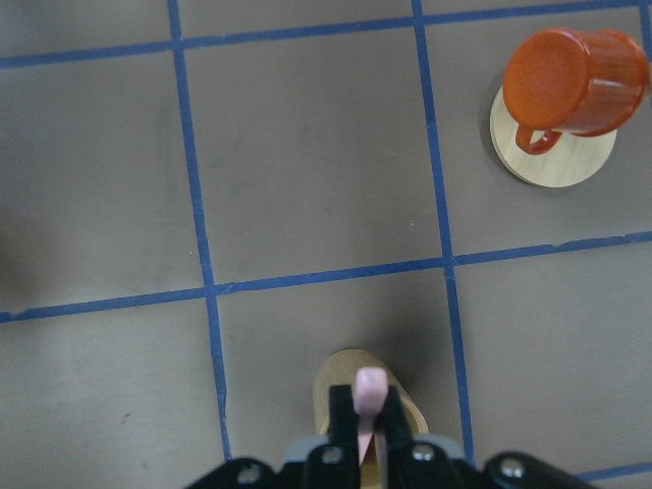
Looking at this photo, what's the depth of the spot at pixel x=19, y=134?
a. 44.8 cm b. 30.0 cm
a. 44.8 cm
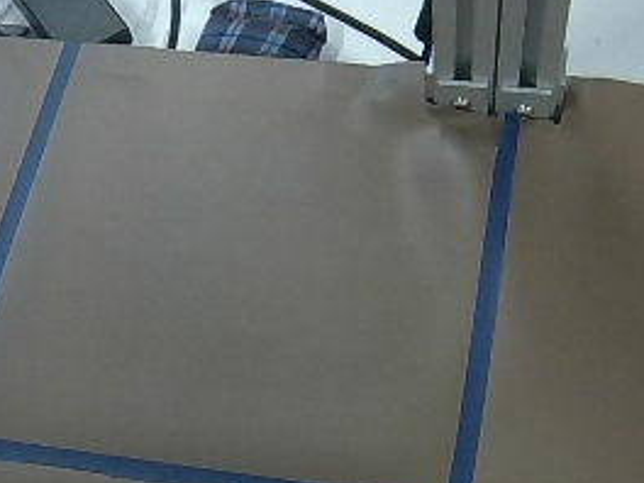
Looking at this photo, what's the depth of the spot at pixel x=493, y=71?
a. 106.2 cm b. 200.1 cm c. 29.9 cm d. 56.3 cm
d. 56.3 cm
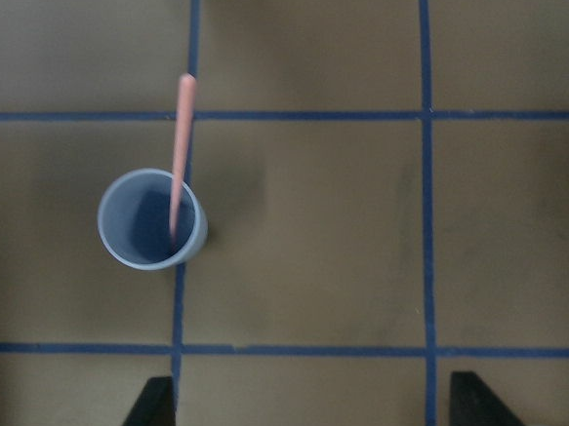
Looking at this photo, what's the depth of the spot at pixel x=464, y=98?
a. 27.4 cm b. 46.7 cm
b. 46.7 cm
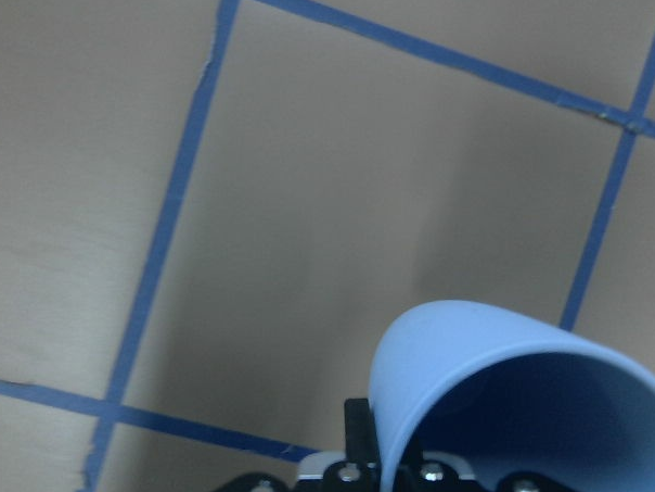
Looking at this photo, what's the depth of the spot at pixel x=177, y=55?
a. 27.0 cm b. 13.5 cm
a. 27.0 cm
